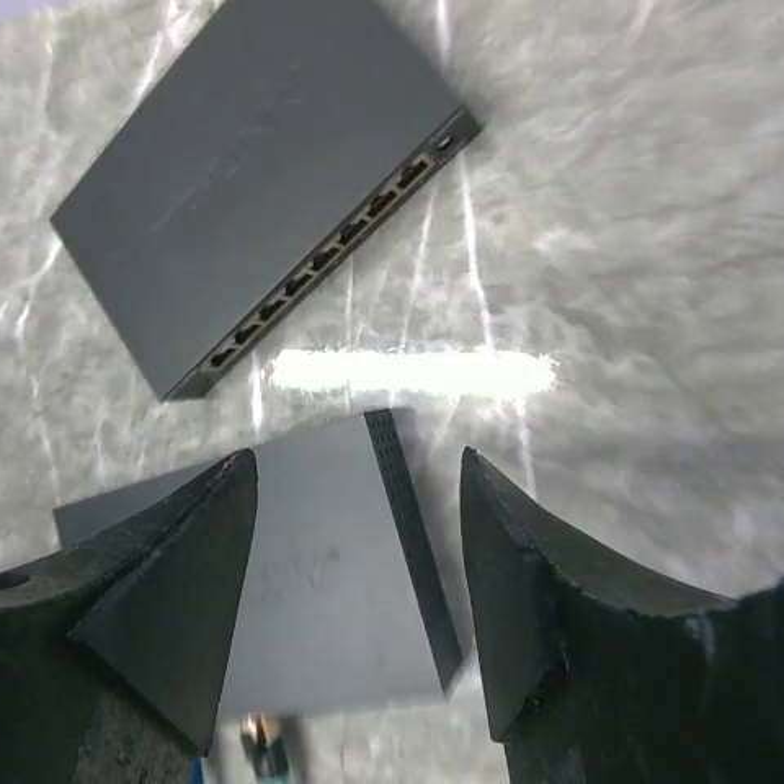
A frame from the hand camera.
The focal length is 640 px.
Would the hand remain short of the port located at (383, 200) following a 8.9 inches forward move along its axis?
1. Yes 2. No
2.
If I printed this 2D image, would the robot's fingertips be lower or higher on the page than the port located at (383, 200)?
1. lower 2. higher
1.
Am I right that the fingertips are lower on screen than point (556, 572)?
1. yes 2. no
2.
